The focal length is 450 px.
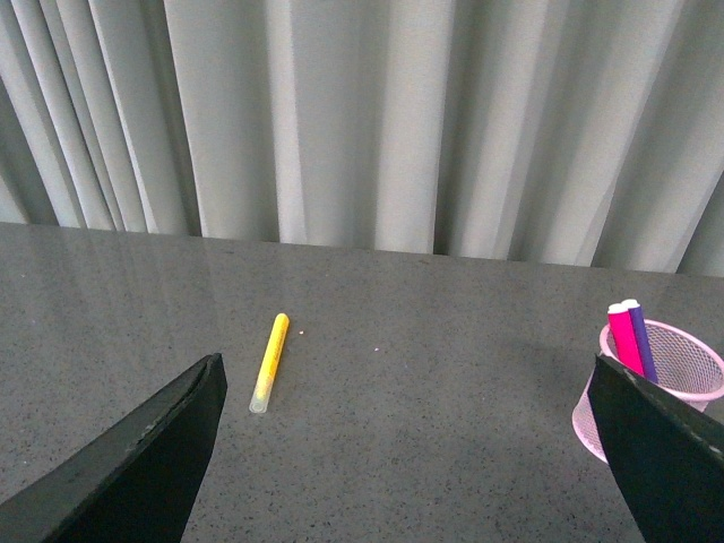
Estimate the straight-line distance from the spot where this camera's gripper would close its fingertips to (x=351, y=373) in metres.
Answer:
0.361

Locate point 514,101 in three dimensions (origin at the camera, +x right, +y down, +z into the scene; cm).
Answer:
(18.8, -21.8, 55.3)

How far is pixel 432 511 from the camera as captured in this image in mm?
334

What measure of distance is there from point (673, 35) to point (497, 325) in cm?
39.5

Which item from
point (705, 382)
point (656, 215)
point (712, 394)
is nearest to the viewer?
point (712, 394)

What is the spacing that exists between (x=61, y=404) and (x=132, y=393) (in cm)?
6.0

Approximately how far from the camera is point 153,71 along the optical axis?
58.4 cm

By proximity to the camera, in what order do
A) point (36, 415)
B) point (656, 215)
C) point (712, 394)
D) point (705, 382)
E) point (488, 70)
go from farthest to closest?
point (656, 215) → point (488, 70) → point (36, 415) → point (705, 382) → point (712, 394)

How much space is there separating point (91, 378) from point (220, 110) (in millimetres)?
361

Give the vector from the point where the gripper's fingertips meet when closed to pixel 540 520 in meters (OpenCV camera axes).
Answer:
(0.123, 0.159, 0.230)

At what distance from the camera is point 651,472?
0.267ft

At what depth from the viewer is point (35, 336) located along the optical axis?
48.8 cm

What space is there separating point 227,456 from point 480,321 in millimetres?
318

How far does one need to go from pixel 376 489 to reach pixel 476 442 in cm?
10.0

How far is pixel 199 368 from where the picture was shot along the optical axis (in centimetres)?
9.0

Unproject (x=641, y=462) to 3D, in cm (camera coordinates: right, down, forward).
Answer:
(5.2, 3.4, 8.3)

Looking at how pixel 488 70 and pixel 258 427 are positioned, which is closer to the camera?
pixel 258 427

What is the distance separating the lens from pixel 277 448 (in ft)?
1.234

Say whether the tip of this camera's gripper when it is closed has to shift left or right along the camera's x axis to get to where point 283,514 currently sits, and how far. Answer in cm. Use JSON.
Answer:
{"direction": "left", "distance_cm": 6.6}

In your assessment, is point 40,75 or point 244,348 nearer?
point 244,348

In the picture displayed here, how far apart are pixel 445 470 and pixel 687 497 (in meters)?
0.316

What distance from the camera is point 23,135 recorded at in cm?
64.8

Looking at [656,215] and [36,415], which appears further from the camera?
[656,215]

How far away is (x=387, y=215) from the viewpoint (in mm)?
657

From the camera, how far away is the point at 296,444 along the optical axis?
38.0 cm

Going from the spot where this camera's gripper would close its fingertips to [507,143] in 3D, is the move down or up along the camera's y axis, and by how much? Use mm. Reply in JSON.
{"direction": "up", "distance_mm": 196}

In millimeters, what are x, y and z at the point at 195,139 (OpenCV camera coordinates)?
(-221, -184, 597)
